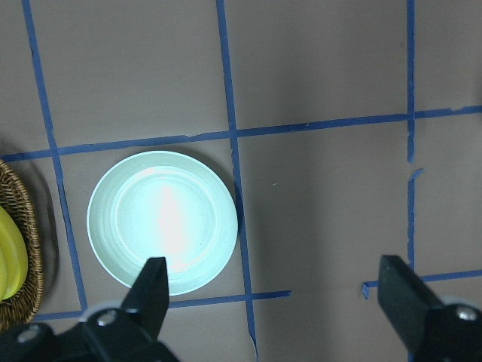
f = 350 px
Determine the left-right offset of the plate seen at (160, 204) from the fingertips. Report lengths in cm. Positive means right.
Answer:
-13.6
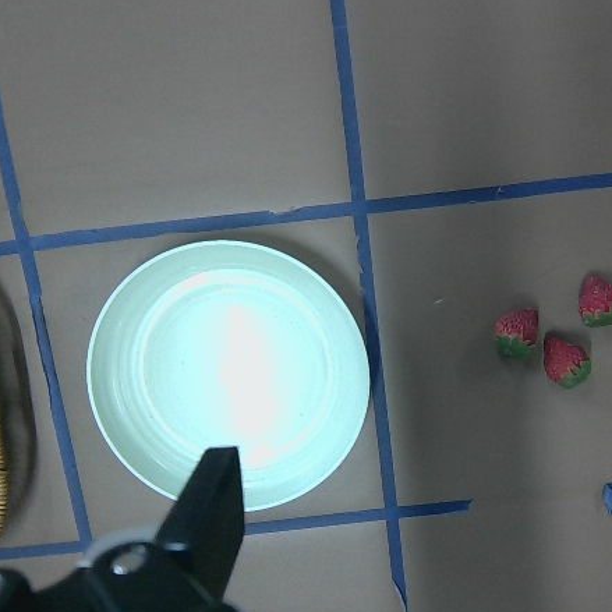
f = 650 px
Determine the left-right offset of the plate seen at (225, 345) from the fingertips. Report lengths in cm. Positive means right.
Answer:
-13.6
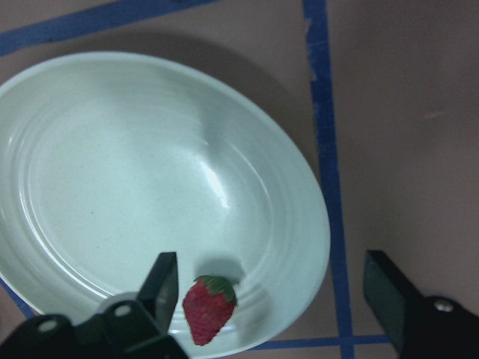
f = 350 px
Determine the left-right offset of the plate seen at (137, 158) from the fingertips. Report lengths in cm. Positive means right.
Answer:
-6.9
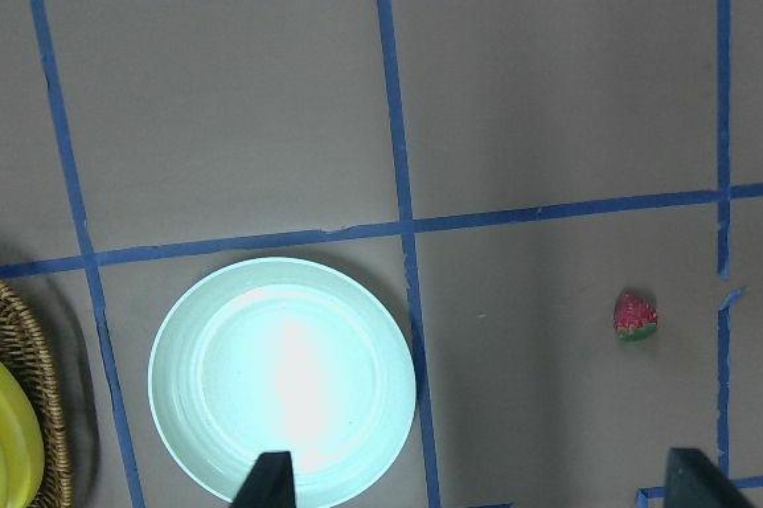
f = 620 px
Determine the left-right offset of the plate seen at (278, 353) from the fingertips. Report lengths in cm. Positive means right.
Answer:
-13.6
